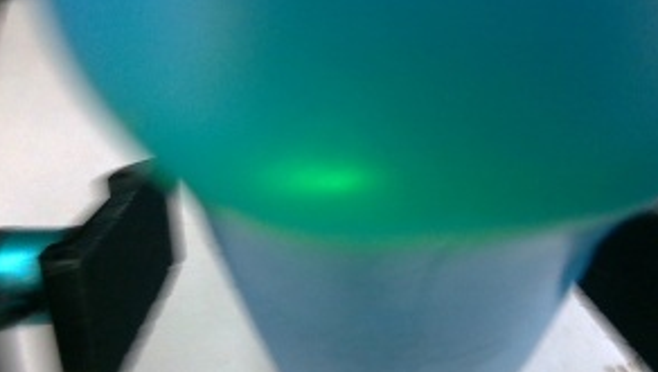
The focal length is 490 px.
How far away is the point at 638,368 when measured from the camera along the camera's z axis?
162 millimetres

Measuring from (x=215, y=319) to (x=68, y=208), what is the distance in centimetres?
8.7

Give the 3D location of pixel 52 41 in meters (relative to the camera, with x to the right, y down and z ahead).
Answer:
(-0.159, -0.083, 0.270)

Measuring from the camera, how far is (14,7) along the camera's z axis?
289mm

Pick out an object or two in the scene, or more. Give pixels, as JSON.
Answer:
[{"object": "bottle", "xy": [399, 109]}]

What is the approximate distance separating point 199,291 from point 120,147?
0.280 ft

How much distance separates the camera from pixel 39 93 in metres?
0.249

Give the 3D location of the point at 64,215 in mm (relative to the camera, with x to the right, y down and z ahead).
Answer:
(-114, 13, 208)

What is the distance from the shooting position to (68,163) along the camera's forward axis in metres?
0.223

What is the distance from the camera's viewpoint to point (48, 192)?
215 mm

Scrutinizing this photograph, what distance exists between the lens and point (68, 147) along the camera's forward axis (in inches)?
8.96

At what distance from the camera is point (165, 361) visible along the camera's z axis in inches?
6.78

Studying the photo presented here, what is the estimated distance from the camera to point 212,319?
0.588 feet

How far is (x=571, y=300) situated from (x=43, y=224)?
20.9cm
